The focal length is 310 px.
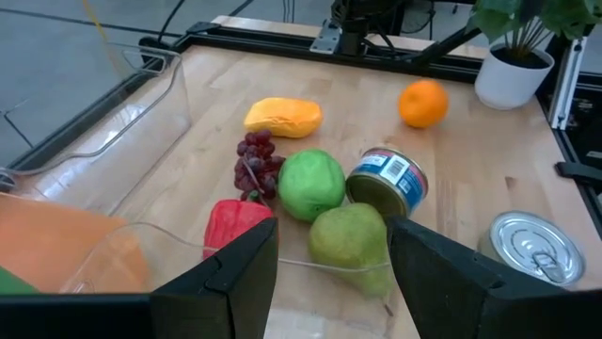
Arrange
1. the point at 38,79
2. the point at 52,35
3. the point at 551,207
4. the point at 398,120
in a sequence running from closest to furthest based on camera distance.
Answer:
the point at 551,207 → the point at 398,120 → the point at 38,79 → the point at 52,35

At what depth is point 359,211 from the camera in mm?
293

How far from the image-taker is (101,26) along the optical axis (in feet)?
9.03

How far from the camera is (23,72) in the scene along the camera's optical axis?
7.220ft

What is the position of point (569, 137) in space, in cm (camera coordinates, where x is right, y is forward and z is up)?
(42.2, 47.7, 5.5)

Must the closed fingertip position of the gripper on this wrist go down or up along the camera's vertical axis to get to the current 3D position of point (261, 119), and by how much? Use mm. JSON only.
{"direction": "up", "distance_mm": 96}

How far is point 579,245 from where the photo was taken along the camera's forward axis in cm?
34.4

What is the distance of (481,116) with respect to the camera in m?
0.51

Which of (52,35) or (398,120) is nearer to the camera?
(398,120)

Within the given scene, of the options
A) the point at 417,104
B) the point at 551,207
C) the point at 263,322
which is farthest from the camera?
the point at 417,104

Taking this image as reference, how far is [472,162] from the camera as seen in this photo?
43.6 cm

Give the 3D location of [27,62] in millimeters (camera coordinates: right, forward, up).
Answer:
(-2111, 2312, 842)

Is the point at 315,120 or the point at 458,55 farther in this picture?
the point at 458,55

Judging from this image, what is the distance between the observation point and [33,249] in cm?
33.2

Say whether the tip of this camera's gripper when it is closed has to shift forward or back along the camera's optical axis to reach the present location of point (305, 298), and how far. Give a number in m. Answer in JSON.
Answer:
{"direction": "forward", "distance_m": 0.194}

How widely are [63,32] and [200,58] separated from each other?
9.773 feet

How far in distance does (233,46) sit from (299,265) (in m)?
0.53

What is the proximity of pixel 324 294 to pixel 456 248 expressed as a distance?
252mm

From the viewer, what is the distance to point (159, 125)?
0.41m

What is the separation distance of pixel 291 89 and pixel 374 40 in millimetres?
261

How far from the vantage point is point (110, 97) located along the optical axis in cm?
51.3

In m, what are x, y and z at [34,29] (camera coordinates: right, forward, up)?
(-2.417, 2.714, 1.284)

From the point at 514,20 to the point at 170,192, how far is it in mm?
510

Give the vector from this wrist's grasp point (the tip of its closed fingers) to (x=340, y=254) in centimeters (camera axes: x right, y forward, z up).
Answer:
(2.3, 16.5, -5.5)

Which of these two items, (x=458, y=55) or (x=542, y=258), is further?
(x=458, y=55)

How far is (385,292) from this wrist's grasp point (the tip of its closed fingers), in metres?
0.23

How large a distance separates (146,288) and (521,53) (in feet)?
2.04
